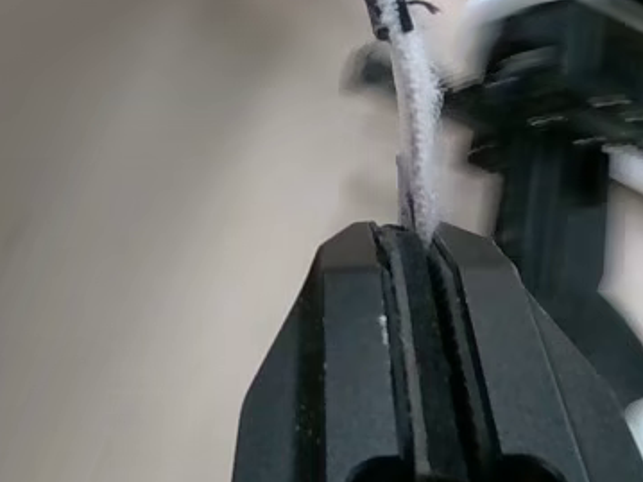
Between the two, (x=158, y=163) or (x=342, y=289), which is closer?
(x=342, y=289)

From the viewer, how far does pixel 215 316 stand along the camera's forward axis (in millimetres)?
166

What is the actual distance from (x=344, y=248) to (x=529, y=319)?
23mm

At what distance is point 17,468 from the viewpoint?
0.419ft

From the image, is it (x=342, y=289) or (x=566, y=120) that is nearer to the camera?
(x=342, y=289)

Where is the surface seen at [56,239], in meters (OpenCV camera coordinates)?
(-0.058, -0.001, 0.156)

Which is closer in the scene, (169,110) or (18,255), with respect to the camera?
(18,255)

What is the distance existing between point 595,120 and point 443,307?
12.8 centimetres

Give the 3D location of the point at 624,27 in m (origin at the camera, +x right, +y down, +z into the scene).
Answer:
(0.076, -0.054, 0.169)

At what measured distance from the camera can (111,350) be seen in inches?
5.86

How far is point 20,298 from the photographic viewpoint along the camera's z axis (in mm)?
145

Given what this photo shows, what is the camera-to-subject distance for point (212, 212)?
183 mm

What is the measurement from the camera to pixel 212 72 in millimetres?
211

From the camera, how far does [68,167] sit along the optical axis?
168mm

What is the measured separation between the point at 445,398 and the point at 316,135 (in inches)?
6.24

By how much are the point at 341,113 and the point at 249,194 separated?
5.1cm

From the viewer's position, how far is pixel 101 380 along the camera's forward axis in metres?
0.144
